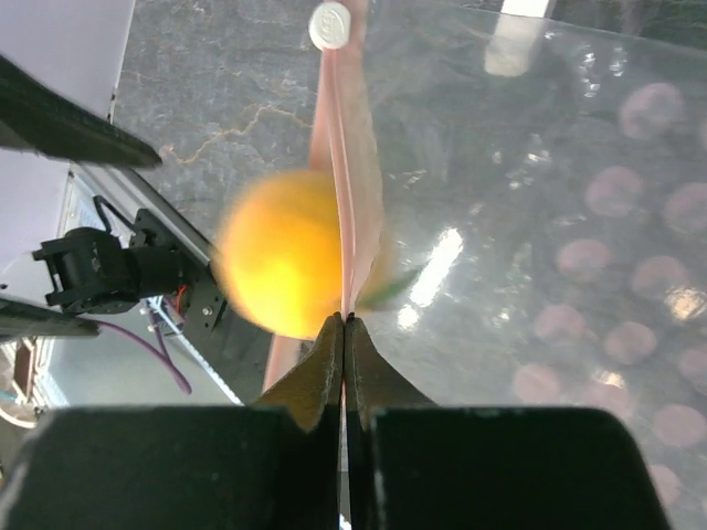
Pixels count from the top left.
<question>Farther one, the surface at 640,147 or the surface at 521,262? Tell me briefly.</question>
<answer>Farther: the surface at 521,262</answer>
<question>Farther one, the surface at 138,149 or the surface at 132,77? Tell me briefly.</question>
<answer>Farther: the surface at 132,77</answer>
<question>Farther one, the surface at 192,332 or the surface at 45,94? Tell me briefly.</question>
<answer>Farther: the surface at 192,332</answer>
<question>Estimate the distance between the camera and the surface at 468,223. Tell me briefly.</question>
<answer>Roughly 0.337 meters.</answer>
